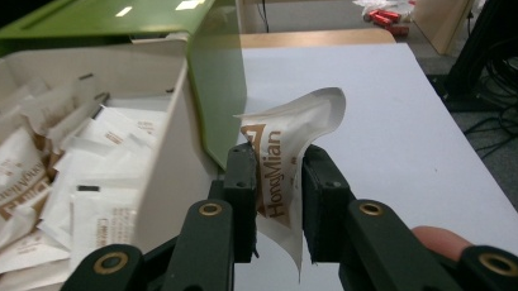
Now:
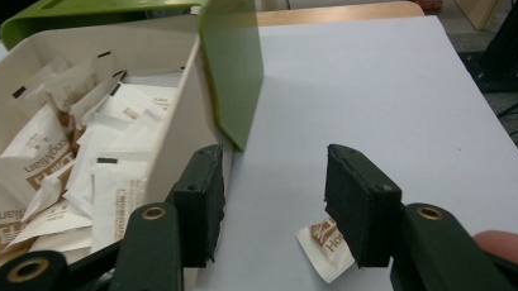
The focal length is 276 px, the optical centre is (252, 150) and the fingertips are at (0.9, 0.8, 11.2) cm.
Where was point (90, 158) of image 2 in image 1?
[69, 186]
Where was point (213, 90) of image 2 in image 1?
[199, 113]
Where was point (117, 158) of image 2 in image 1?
[99, 186]
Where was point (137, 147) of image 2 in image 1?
[120, 173]
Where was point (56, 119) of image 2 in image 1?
[31, 143]
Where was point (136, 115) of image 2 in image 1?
[119, 139]
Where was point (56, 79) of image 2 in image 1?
[33, 101]
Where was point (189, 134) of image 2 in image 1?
[177, 159]
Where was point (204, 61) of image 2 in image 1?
[191, 84]
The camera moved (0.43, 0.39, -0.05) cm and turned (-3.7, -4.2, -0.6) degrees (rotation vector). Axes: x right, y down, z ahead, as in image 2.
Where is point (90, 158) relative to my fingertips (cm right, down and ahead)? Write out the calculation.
In image 1: (69, 186)
Lens distortion: small
Corrected for the turn = (69, 186) rotated by (3.7, 4.2, 0.6) degrees = (98, 165)
Shift in x = 98 − 90 = 8 px, too small to triangulate
Depth ≈ 16.1 cm
Right of the camera = (x − centre x) × depth ÷ focal length = (90 − 252) × 16.1 ÷ 276 = -9.5 cm
Down from the camera = (y − centre y) × depth ÷ focal length = (158 − 150) × 16.1 ÷ 276 = 0.5 cm
Offset = (right, down, depth) − fingertips = (-9.5, 0.5, 16.1) − (0.9, 0.8, 11.2) = (-10.4, -0.3, 4.9) cm
If I closed now, would that point be between the fingertips? no
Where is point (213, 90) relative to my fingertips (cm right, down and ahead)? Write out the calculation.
In image 1: (199, 113)
Lens distortion: small
Corrected for the turn = (199, 113) rotated by (3.7, 4.2, 0.6) degrees = (220, 95)
Shift in x = 220 − 213 = 7 px, too small to triangulate
Depth ≈ 17.0 cm
Right of the camera = (x − centre x) × depth ÷ focal length = (213 − 252) × 17.0 ÷ 276 = -2.4 cm
Down from the camera = (y − centre y) × depth ÷ focal length = (90 − 150) × 17.0 ÷ 276 = -3.7 cm
Offset = (right, down, depth) − fingertips = (-2.4, -3.7, 17.0) − (0.9, 0.8, 11.2) = (-3.3, -4.5, 5.8) cm
If I closed now, would that point be between the fingertips? no
